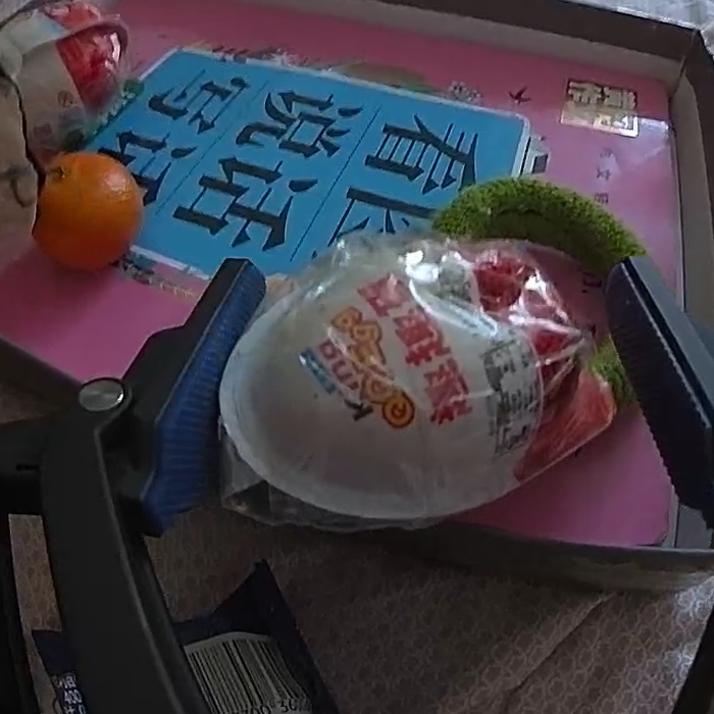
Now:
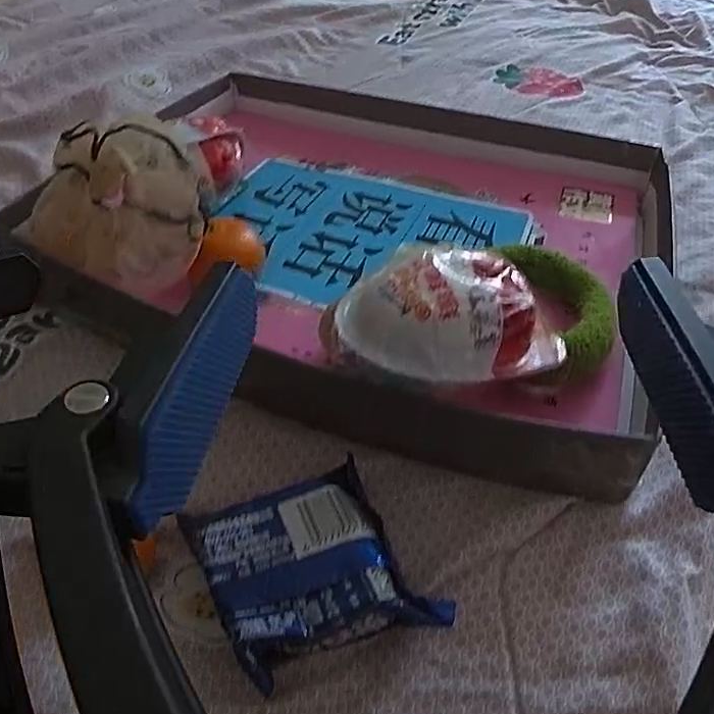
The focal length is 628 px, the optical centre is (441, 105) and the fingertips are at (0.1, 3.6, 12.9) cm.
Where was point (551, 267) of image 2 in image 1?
[562, 217]
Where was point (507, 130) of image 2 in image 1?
out of view
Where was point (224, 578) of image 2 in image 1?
out of view
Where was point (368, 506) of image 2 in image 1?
[295, 641]
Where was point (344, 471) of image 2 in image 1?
[251, 591]
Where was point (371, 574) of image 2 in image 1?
out of view
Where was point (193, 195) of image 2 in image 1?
[20, 132]
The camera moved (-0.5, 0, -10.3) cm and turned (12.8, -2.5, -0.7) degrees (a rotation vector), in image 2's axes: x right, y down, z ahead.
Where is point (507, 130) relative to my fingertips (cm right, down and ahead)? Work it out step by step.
Same point in image 1: out of view, so can't triangulate
Estimated depth ≈ 39.3 cm
Right of the camera = (x − centre x) × depth / focal length = (507 − 441) × 39.3 / 628 = 4.1 cm
Down from the camera = (y − centre y) × depth / focal length = (130 − 105) × 39.3 / 628 = 1.6 cm
From the fingertips = (right, down, depth) − fingertips = (4.1, 1.6, 39.3) − (0.1, 3.6, 12.9) = (4.0, -2.0, 26.4) cm
Between the fingers? no
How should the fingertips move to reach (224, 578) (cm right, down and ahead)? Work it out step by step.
Same point in image 1: out of view, so can't triangulate
Estimated depth ≈ 13.2 cm
Right of the camera ≈ -6.1 cm
Down from the camera ≈ 13.4 cm
From the fingertips = (right, down, depth) − fingertips = (-6.1, 13.4, 13.2) − (0.1, 3.6, 12.9) = (-6.2, 9.8, 0.3) cm
Between the fingers? no
